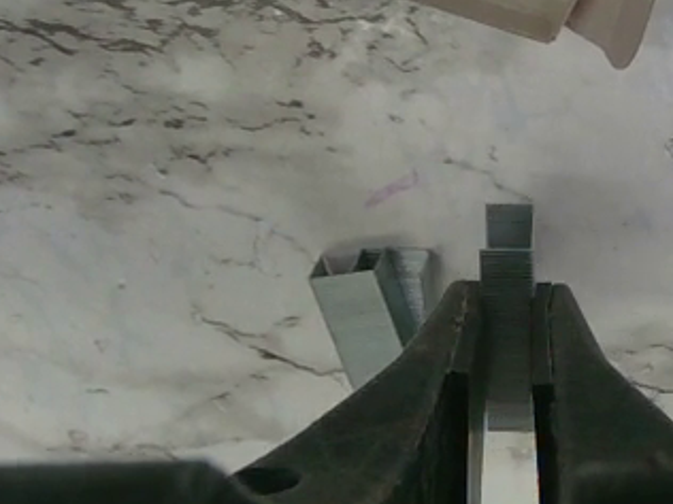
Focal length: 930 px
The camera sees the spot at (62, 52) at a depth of 162mm.
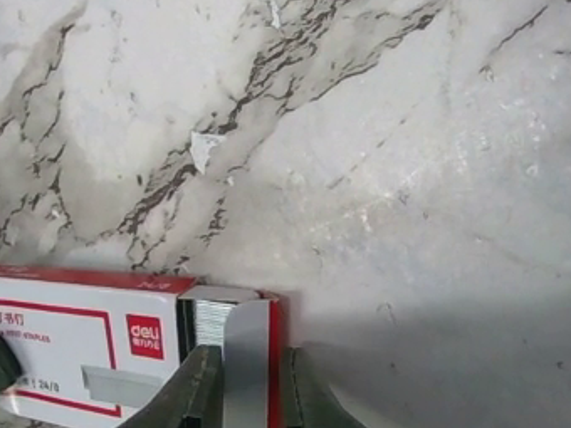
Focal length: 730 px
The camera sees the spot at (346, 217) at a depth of 143mm.
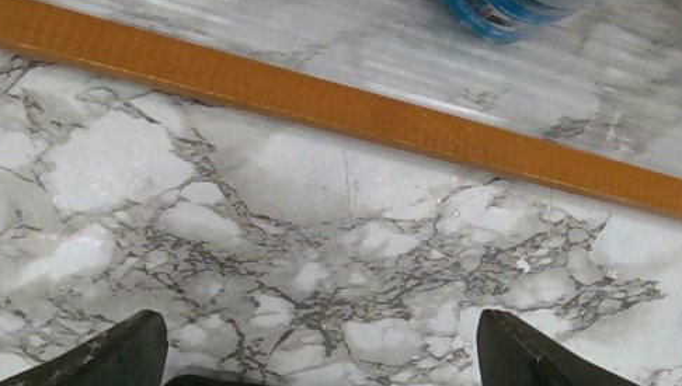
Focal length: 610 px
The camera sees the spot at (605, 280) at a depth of 322mm.
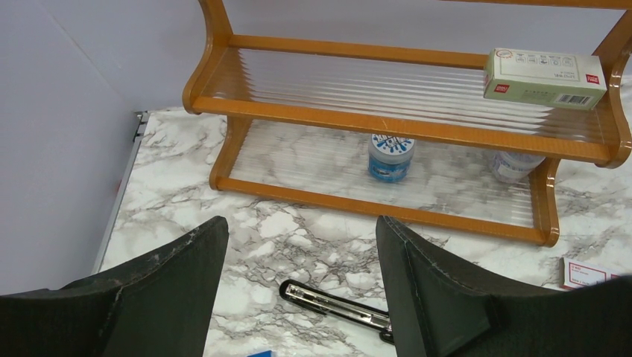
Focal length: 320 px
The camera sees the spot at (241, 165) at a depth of 545mm.
